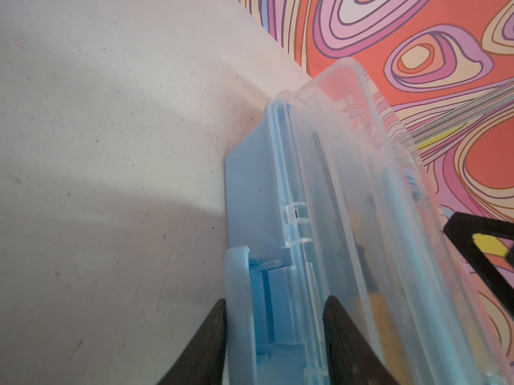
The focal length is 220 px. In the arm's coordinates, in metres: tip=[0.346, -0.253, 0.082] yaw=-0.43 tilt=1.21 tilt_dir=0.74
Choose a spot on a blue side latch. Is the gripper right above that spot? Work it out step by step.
Blue side latch: at (235, 300)
Where the gripper would land: (192, 321)
Offset right in the picture ~ -0.019 m, ignoring height (the point only appears right of the landing spot because of the viewpoint)
Offset up in the picture ~ 0.003 m
Picture right, in the arm's axes = (cos(yaw), sin(yaw)) = (cos(-0.43), sin(-0.43)) = (0.909, -0.417)
Picture up, in the arm's axes = (-sin(yaw), cos(yaw)) = (0.417, 0.909)
Move = offset right * picture right + offset up * picture up = -0.019 * (0.909, -0.417) + 0.003 * (0.417, 0.909) = (-0.016, 0.011) m
Target = tip + move = (0.346, -0.253) + (-0.016, 0.011) = (0.330, -0.242) m
Distance to move = sqrt((-0.016)**2 + 0.011**2) = 0.019 m
Lined up (within 0.02 m)? 0.019 < 0.02, so yes
